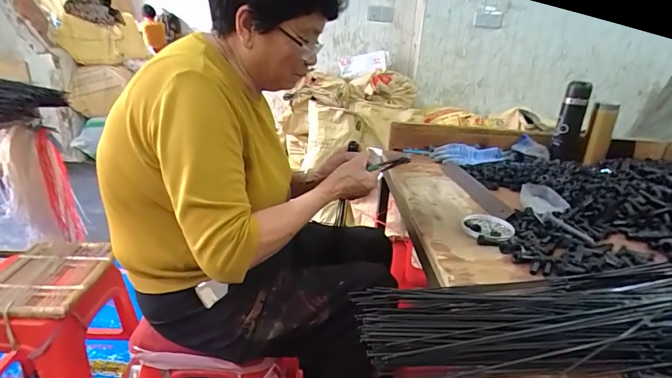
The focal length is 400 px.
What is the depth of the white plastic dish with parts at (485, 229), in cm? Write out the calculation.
Endpoints: (461, 222), (515, 231)
True size: about 10.1 cm
Size in pixels = sqrt((515 - 461)^2 + (231 - 222)^2) = 55 px
Distance from the camera = focal length * true size / size in pixels = 400 * 10.1 / 55 = 73.5 cm
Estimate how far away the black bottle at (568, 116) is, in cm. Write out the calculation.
Endpoints: (579, 80), (562, 161)
True size: about 23.3 cm
Size in pixels = sqrt((579 - 562)^2 + (161 - 80)^2) = 83 px
Distance from the camera = focal length * true size / size in pixels = 400 * 23.3 / 83 = 112.3 cm
